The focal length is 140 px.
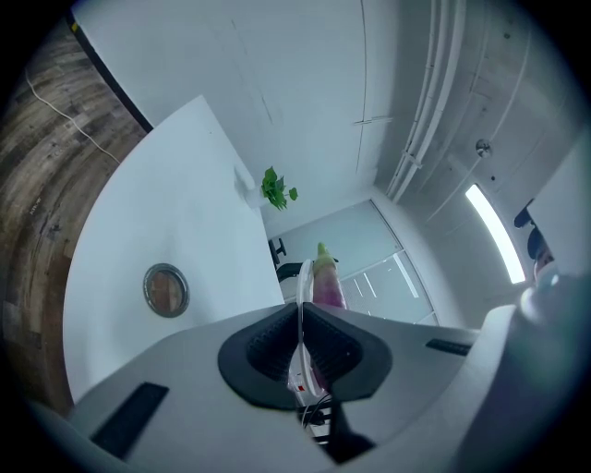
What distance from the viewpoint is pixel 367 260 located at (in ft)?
6.760

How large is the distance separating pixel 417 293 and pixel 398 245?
83.7cm

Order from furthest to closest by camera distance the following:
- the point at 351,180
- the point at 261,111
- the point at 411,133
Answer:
the point at 351,180 → the point at 411,133 → the point at 261,111

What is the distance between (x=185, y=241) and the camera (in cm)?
19.2

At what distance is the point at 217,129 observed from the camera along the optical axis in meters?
0.495

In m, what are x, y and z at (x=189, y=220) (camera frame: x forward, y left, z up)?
(0.218, 0.195, 0.027)

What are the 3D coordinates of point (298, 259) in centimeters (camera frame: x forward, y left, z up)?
(231.5, -3.6, -40.4)

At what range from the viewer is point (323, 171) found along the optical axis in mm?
1883

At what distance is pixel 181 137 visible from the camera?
0.777 ft

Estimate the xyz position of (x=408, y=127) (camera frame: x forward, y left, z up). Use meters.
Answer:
(1.526, -1.783, 1.710)

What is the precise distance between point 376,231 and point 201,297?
8.326 ft

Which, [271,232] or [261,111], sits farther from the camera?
[271,232]

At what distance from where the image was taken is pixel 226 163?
1.634ft

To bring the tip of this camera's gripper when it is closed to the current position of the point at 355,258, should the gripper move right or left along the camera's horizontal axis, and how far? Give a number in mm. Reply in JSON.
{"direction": "right", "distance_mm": 942}

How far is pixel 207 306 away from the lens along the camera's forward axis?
0.608ft

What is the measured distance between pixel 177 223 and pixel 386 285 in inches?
94.96

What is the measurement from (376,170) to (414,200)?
1.002 metres

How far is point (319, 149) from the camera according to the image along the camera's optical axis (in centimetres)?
155.0

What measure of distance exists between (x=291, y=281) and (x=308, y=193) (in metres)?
1.434

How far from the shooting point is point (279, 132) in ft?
4.044

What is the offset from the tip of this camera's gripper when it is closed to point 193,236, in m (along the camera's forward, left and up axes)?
(0.107, 0.192, 0.052)

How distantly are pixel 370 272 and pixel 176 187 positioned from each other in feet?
7.683

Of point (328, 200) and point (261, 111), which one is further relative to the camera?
point (328, 200)

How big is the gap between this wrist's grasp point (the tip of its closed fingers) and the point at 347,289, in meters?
2.147

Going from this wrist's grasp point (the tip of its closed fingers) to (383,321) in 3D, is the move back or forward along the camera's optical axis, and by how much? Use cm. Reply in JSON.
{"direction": "back", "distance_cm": 4.7}

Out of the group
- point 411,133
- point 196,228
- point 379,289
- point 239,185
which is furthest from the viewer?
point 379,289

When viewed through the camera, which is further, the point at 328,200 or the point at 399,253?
the point at 328,200
